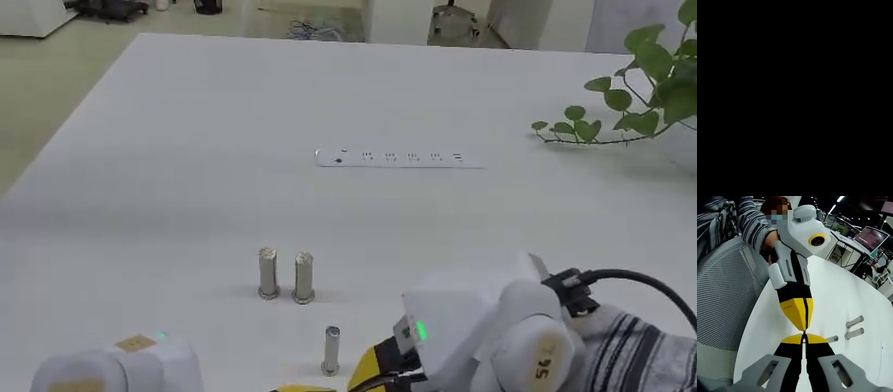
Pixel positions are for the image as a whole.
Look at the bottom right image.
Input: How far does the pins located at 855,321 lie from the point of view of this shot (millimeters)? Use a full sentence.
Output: From the lens, the pins located at 855,321 is about 209 millimetres away.
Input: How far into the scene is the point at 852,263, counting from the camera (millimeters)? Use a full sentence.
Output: The point at 852,263 is at a depth of 1603 millimetres.
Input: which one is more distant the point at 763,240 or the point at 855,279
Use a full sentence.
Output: Comparing the point at 855,279 and the point at 763,240, the more distant object is the point at 855,279.
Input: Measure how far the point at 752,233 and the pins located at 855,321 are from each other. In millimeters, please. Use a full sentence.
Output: The direct distance between the point at 752,233 and the pins located at 855,321 works out to 349 millimetres.
